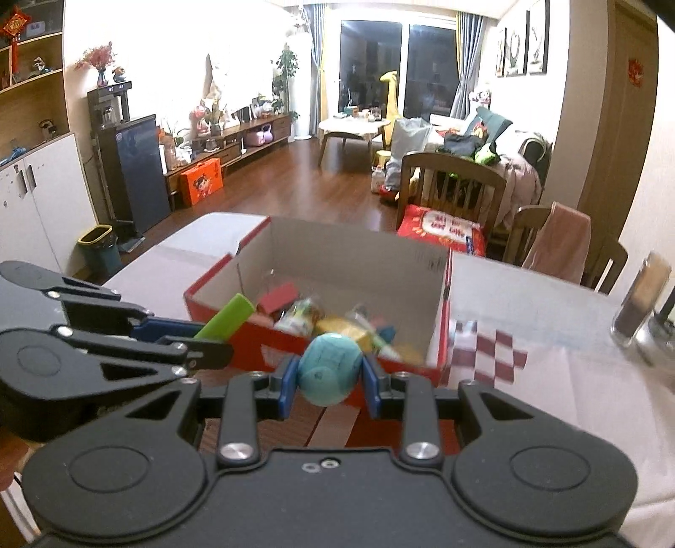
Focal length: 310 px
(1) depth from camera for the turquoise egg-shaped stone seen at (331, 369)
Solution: 12.9 centimetres
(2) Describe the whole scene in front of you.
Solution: You are at a table covered with a pale cloth, with gripper jaws in the foreground and an open red and white box holding assorted small items. Beyond the table are wooden chairs and a living room with a dark wood floor, a low cabinet along the left wall and a cluttered sofa on the right. Large windows with curtains at the far end look out on darkness.
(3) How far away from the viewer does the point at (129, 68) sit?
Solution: 167.1 centimetres
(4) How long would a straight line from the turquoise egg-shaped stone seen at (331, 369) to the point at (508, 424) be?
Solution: 8.0 centimetres
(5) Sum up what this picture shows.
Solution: A gripper holds a round light-blue object in front of an open box of small items on a dining table, with a home living room behind.
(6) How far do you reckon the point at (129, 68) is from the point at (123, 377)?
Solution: 286.3 centimetres
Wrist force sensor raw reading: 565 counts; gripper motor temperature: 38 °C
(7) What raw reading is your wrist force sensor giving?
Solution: The wrist force sensor reads 565 counts.
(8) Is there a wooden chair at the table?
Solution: Yes, there is.
